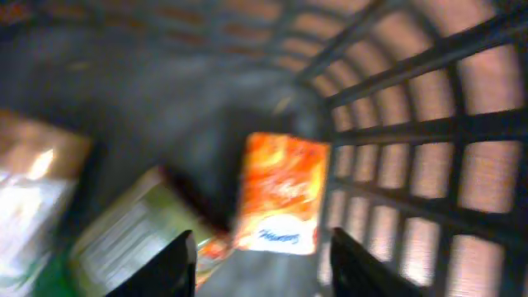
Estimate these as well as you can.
If a grasp were aimed at the exact centre of this view, on which side of the pale wrapper at (34, 198) would the gripper close, right or left? Right.
Were this image turned on its side clockwise, would the green pack at (124, 239) be shown below or above the orange packet at (280, 194)? Above.
If a line-scan sensor read this frame column by column starting from the left edge, which would it capture first, the green pack at (124, 239) or the pale wrapper at (34, 198)? The pale wrapper.
If the photo is revealed on screen with an upward wipe, which of the orange packet at (280, 194) or the green pack at (124, 239) shows up first? The green pack.
